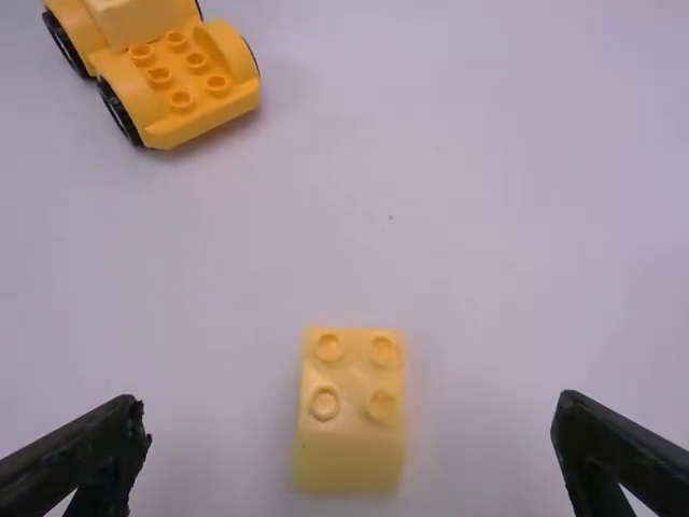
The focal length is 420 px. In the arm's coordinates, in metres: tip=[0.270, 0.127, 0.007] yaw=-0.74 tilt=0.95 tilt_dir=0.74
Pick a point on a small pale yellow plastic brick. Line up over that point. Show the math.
Small pale yellow plastic brick: pixel (353, 408)
Spot straight below the gripper: (338, 432)
Gap right in the picture: about 0.005 m
Gap up in the picture: about 0.007 m
Picture right, in the arm's axes = (cos(yaw), sin(yaw)) = (cos(-0.74), sin(-0.74)) = (0.738, -0.674)
Picture up, in the arm's axes = (-sin(yaw), cos(yaw)) = (0.674, 0.738)
Move = gap right * picture right + gap up * picture up = 0.005 * (0.738, -0.674) + 0.007 * (0.674, 0.738) = (0.008, 0.002) m
Target = tip + move = (0.270, 0.127) + (0.008, 0.002) = (0.278, 0.129) m
Distance to move = sqrt(0.008^2 + 0.002^2) = 0.008 m
Lined up before the move (within 0.02 m)? 0.008 < 0.02, so yes
